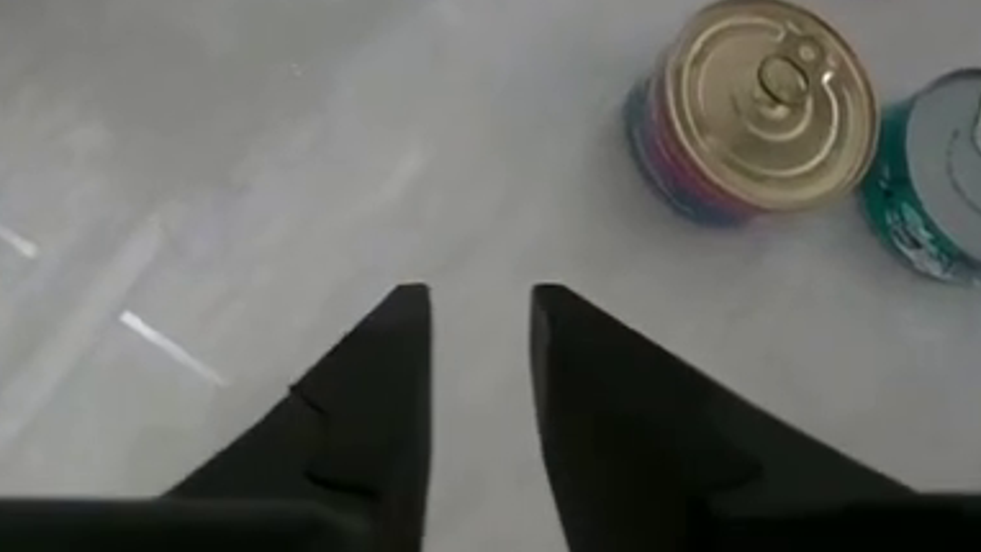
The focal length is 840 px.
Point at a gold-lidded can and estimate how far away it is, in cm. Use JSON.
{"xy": [774, 101], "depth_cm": 31.8}
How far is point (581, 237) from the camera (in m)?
0.333
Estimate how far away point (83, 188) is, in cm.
30.6
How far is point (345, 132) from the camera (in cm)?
32.8
